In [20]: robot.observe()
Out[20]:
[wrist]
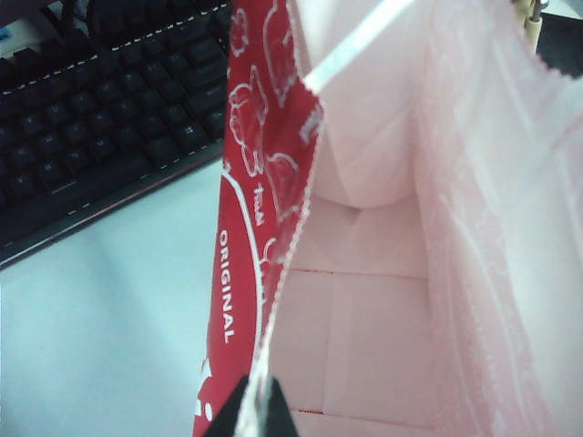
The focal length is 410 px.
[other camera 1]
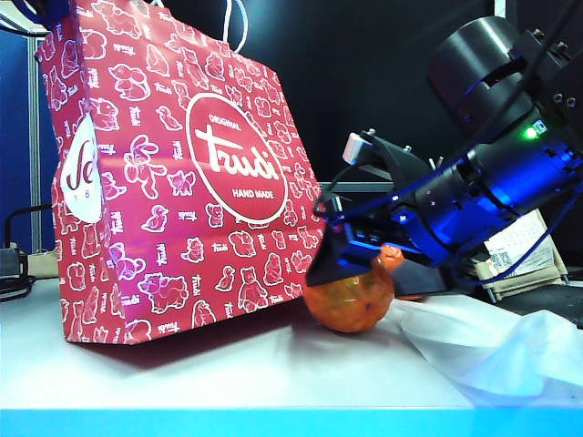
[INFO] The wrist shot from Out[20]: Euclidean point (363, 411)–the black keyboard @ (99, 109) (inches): 11.3
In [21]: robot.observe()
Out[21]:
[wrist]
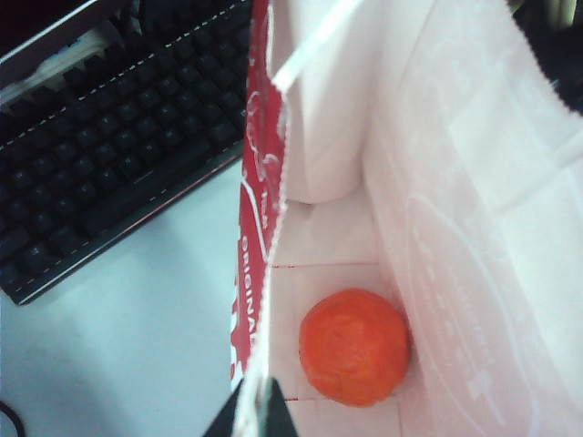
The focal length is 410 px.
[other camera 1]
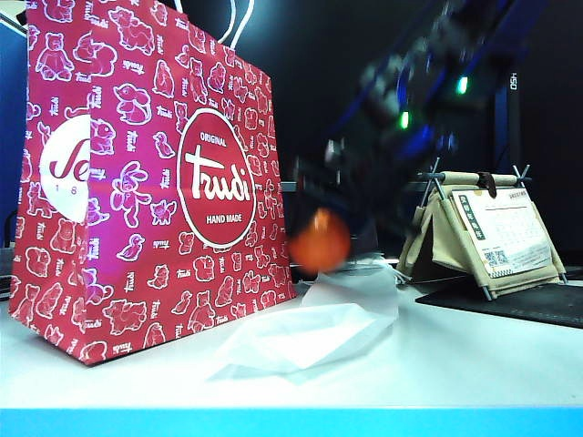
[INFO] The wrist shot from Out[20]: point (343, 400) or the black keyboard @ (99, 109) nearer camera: point (343, 400)
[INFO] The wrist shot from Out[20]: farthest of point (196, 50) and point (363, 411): point (196, 50)
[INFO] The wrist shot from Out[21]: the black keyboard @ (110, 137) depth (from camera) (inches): 13.4
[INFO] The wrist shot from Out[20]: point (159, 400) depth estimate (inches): 11.4
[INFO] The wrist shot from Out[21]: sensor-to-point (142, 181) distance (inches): 13.3
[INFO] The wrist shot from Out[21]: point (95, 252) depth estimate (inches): 13.1
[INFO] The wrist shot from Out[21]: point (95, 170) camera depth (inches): 13.2
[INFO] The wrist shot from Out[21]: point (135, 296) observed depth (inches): 13.3
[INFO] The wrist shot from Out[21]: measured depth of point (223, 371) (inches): 12.7
